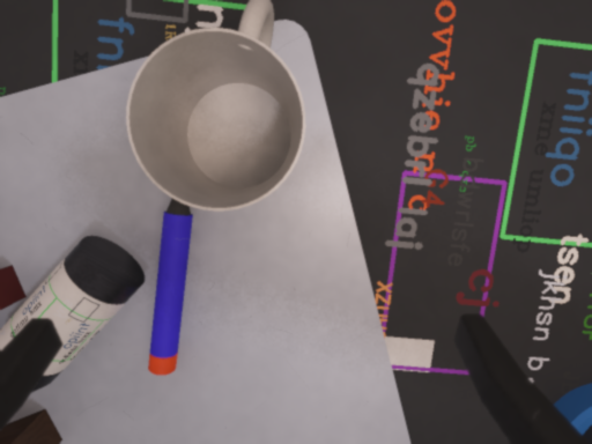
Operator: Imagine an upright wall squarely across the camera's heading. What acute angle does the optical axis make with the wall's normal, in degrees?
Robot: 82°
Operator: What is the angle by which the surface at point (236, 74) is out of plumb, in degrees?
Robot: 5°
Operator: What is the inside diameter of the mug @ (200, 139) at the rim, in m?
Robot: 0.073 meters
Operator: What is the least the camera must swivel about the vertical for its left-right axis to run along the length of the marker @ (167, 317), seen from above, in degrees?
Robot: 82°
